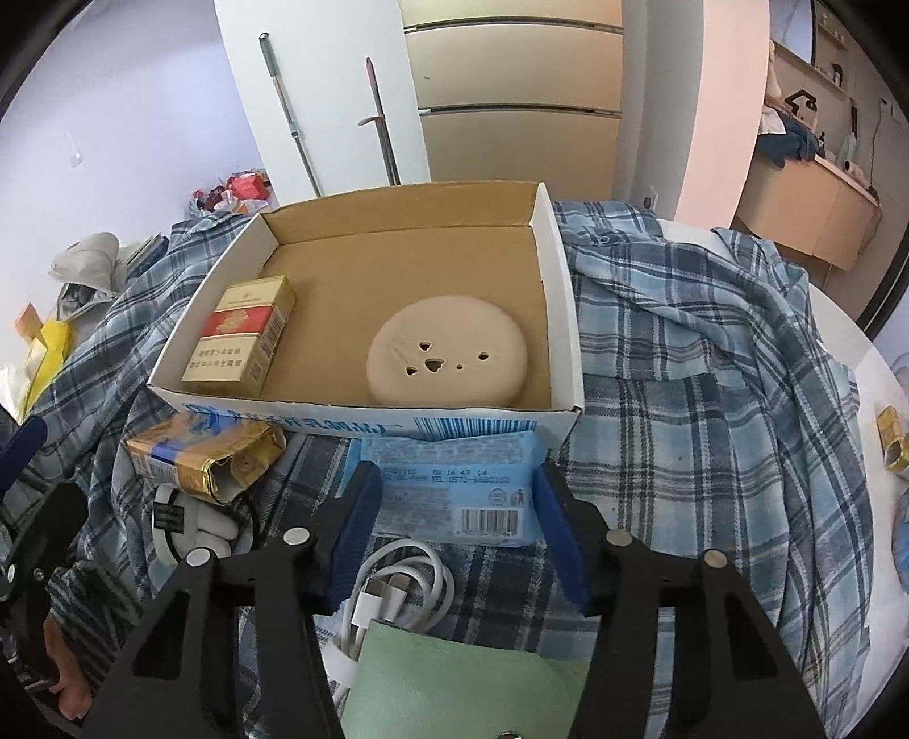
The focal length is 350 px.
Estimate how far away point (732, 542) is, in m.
0.111
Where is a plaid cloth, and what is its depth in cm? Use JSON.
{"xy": [717, 432], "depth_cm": 14.1}
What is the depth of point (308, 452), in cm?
16.5
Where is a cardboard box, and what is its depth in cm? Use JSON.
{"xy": [361, 255], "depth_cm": 24.7}
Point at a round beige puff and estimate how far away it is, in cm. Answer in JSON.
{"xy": [449, 350], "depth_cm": 17.1}
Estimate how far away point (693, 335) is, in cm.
17.5
